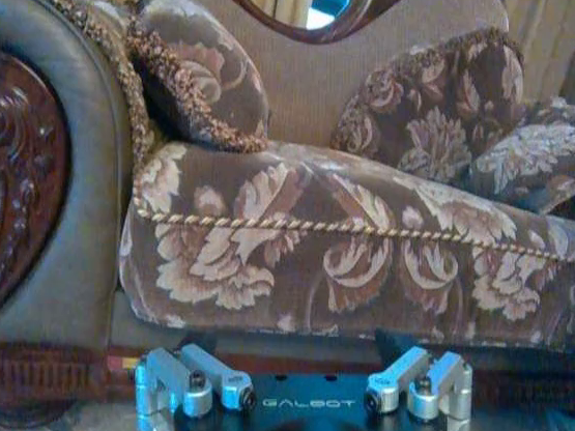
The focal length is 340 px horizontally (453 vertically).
From where the camera stands, is the surface at 530,299 or the surface at 108,102 closer?
The surface at 108,102

From where the camera stands, is the surface at 50,426 or the surface at 25,64 closer?
The surface at 25,64

From where the camera stands, is the surface at 32,190 or the surface at 422,137 closer?
The surface at 32,190

